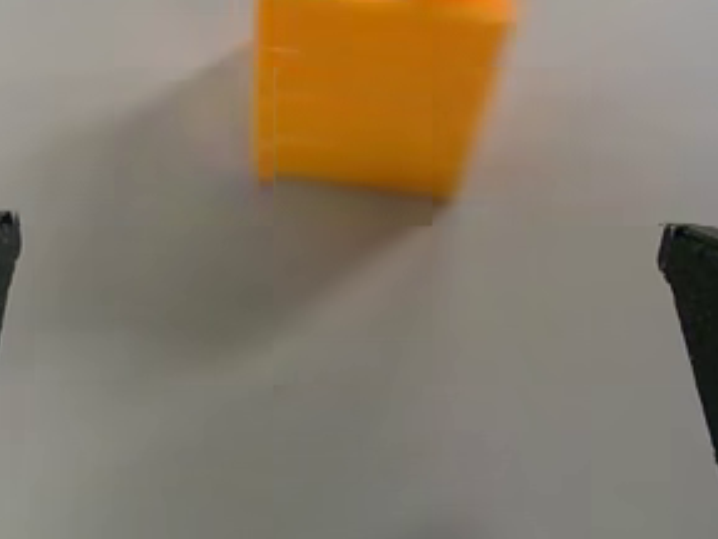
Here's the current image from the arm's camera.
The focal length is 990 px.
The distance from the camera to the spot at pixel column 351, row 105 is 13 centimetres.
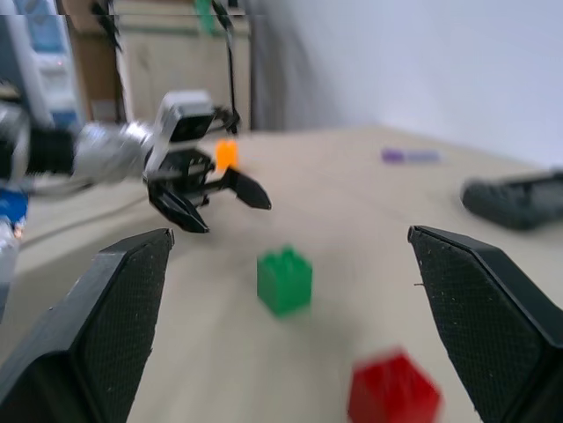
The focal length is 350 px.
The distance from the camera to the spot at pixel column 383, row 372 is 18 centimetres.
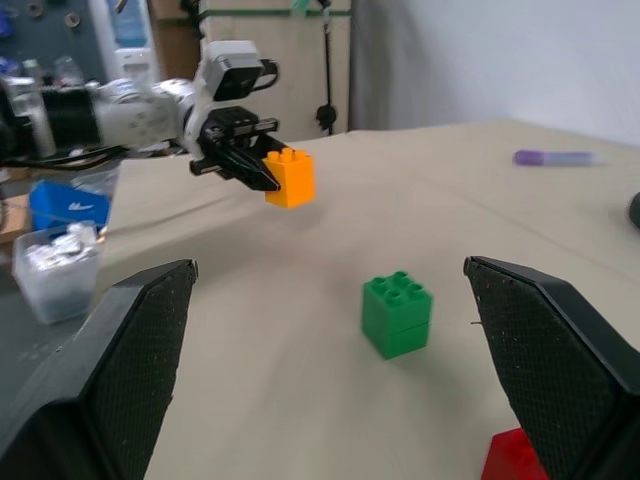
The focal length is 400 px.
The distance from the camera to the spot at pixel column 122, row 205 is 46 centimetres.
